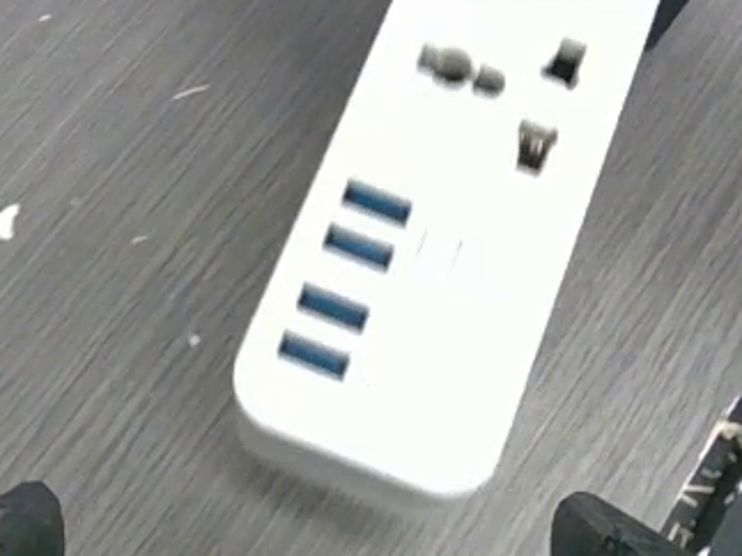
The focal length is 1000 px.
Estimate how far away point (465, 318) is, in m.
0.17
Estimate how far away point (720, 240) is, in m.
0.28
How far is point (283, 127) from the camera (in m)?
0.28
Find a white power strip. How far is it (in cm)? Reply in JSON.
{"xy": [391, 338], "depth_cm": 17.4}
